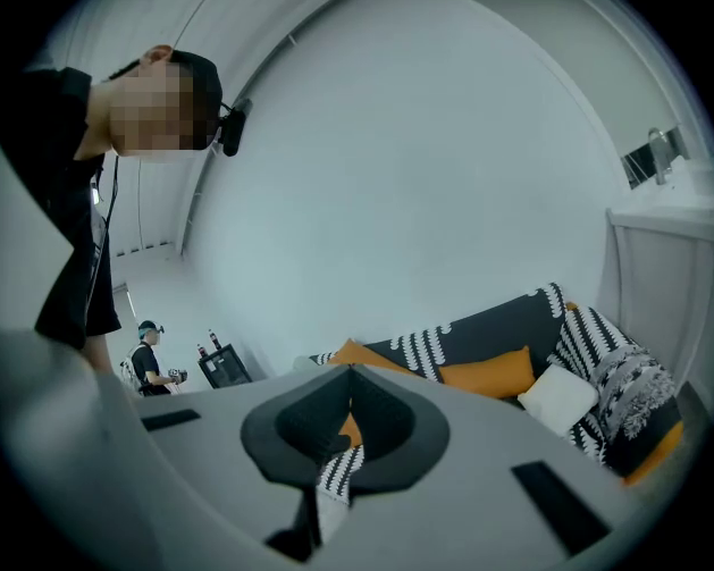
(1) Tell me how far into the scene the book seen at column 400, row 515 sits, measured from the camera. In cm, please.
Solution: No book in view
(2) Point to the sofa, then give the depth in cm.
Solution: column 493, row 325, 60.3 cm
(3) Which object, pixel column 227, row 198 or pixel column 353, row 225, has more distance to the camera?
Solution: pixel column 227, row 198
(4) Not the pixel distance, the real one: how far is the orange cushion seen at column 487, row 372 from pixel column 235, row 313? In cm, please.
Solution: 226.2
